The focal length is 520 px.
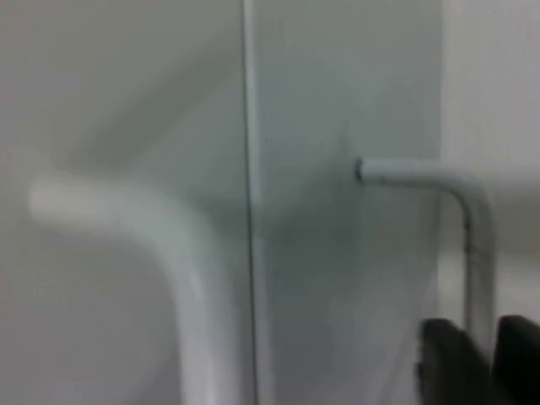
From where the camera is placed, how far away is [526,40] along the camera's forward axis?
13.9 centimetres

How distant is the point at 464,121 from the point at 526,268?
45 millimetres

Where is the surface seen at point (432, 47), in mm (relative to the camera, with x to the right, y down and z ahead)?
(46, -48, 152)

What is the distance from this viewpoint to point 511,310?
0.493 ft

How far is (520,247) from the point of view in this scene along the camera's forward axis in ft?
0.48

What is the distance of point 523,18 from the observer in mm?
139

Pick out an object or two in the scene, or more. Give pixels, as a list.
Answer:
- white drawer handle (468, 212)

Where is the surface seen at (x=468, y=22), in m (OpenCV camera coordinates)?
(0.055, -0.053, 0.147)

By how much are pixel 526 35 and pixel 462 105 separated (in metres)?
0.02

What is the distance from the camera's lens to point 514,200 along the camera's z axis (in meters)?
0.15

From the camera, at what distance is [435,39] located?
0.15m

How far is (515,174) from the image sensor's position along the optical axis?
14.5cm

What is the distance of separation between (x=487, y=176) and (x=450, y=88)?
0.092 ft

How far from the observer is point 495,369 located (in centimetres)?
11.6
